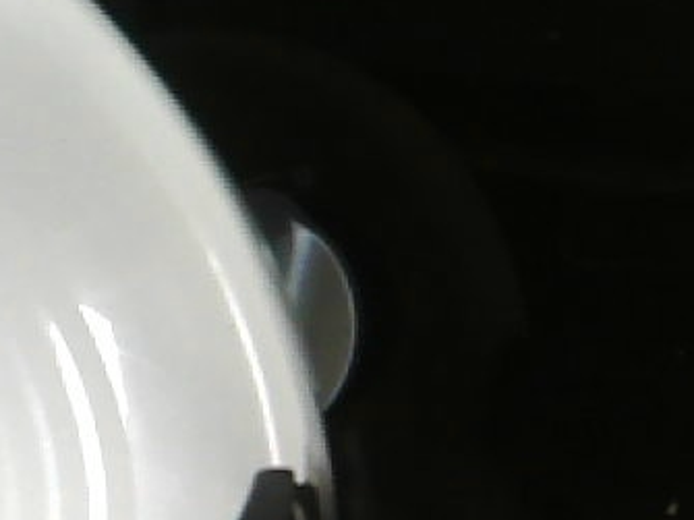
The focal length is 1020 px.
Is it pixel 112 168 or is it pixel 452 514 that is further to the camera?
pixel 452 514

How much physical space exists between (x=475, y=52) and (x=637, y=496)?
0.249 ft

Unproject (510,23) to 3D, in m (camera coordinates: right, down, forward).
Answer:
(0.027, -0.038, 0.168)

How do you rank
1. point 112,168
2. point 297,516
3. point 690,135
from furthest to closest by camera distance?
1. point 690,135
2. point 112,168
3. point 297,516

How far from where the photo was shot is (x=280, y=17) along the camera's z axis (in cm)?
17.9

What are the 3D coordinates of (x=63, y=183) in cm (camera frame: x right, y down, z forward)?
(-3.6, -1.0, 12.9)

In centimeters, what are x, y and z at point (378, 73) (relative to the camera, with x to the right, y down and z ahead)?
(0.5, -3.2, 17.4)

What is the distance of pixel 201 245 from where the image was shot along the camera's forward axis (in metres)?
0.12

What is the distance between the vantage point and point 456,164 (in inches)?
6.75

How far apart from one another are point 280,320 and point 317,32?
0.231ft

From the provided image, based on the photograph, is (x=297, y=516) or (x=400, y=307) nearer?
(x=297, y=516)

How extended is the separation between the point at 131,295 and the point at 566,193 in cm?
7.5

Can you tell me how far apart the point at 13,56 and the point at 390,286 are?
0.08m

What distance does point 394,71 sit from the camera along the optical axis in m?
0.17

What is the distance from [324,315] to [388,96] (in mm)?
39

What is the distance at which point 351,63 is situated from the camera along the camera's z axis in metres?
0.17

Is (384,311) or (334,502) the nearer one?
(334,502)

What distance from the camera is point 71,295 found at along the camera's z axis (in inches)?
5.16

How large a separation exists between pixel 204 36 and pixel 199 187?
67 millimetres

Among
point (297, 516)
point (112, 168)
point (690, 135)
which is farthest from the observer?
point (690, 135)

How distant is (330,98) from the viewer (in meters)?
0.18

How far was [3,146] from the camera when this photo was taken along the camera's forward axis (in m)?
0.13

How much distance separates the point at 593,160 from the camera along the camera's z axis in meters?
0.17
